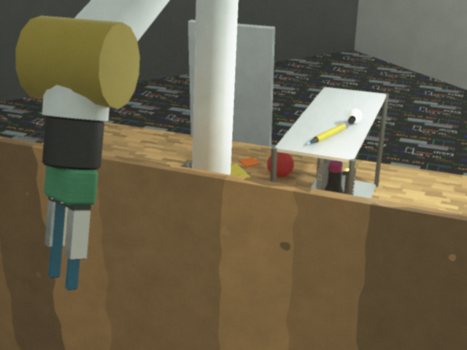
Question: Could you check which is nearer to the camera, the tile near <249, 162> or the marker near <327, 133>? Answer in a sentence.
Answer: That would be the marker.

Question: Could you check which is nearer to the camera, pixel <465, 195> or the bulb near <354, 116>? Answer in a sentence.
Answer: That would be the bulb near <354, 116>.

Question: Could you check which is nearer to the camera, pixel <126, 215> or pixel <363, 195>? Answer in a sentence.
Answer: That would be pixel <126, 215>.

Question: Could you check which is nearer to the camera, pixel <365, 158> or pixel <319, 178>? Answer in a sentence.
Answer: That would be pixel <319, 178>.

